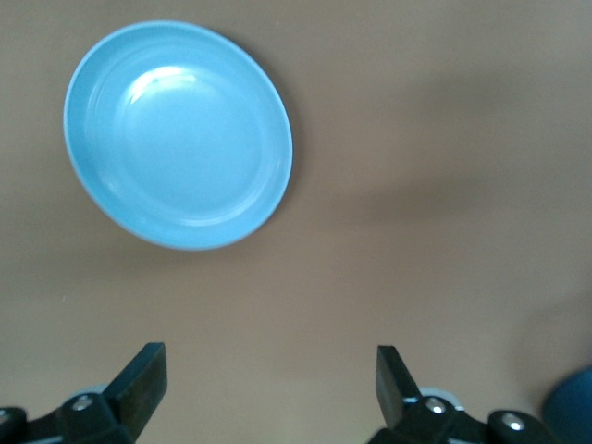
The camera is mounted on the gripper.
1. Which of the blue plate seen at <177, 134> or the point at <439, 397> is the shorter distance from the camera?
The point at <439, 397>
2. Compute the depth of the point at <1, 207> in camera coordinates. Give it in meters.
~0.366 meters
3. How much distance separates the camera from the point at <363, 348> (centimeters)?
~43.4 centimeters
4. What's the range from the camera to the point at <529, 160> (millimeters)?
~332 millimeters
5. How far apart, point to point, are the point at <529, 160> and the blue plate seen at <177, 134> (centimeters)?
~32.7 centimeters
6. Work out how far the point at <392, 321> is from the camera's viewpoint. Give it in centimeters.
~41.6 centimeters
